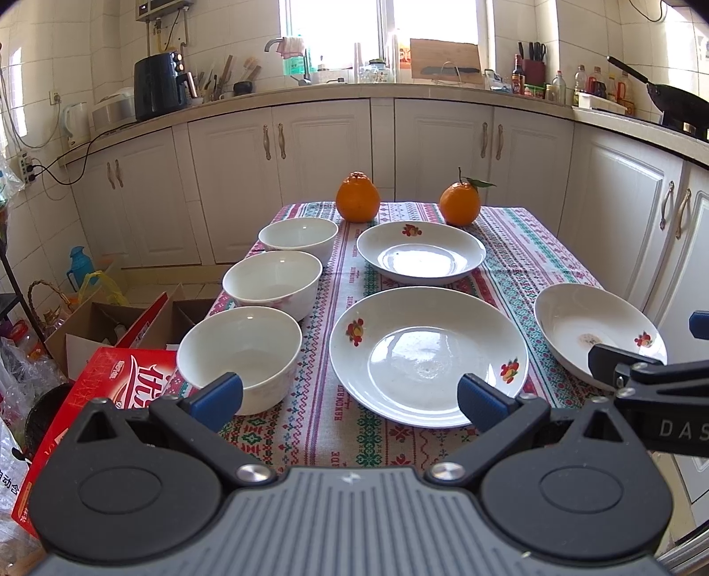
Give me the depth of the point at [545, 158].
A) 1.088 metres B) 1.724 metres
A

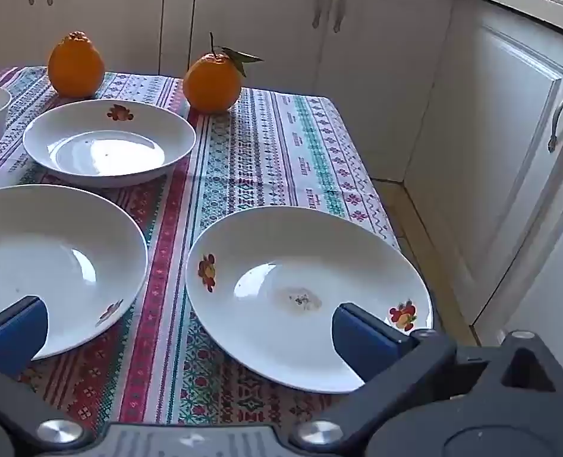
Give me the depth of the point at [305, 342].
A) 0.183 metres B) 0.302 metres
B

